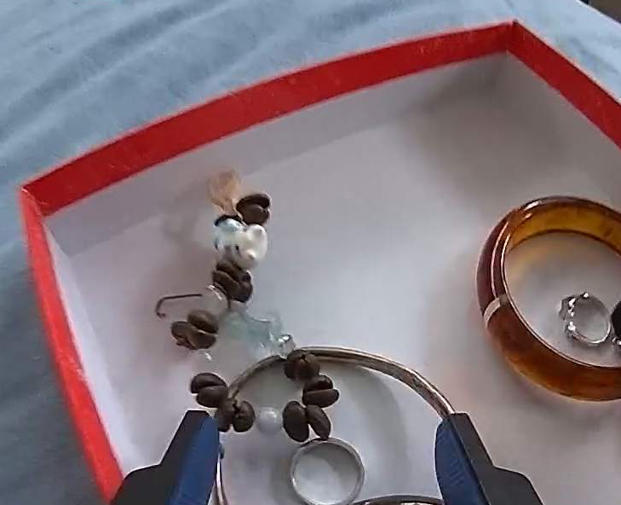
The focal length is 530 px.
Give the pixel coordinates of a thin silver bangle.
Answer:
[382, 368]

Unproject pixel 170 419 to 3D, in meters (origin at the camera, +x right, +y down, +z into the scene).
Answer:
(-0.039, 0.046, 0.137)

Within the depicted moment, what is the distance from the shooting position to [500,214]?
0.608 feet

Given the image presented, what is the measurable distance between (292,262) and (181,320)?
0.134 feet

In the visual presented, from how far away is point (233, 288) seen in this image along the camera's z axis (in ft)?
0.505

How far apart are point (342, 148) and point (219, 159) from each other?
0.050 metres

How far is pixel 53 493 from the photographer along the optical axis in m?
0.119

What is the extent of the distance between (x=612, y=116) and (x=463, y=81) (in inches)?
2.55

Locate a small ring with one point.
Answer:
[583,315]

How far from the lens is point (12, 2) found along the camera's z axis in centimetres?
32.2

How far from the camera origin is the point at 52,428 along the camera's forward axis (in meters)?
0.131

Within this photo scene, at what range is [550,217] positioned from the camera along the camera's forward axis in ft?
0.584

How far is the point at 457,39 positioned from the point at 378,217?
81 mm

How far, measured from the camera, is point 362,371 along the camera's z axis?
0.493 feet

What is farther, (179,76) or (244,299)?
(179,76)

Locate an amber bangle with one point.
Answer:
(535,296)

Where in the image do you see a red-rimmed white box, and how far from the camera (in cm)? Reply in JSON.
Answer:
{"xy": [43, 252], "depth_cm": 13.9}

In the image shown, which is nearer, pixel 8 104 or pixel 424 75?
pixel 424 75

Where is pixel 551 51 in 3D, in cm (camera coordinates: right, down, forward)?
(9.8, -8.4, 18.9)

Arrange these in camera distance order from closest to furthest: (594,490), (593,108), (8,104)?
(594,490)
(593,108)
(8,104)

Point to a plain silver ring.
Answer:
(328, 475)

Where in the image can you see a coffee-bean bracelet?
[231, 287]

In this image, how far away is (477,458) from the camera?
0.093m
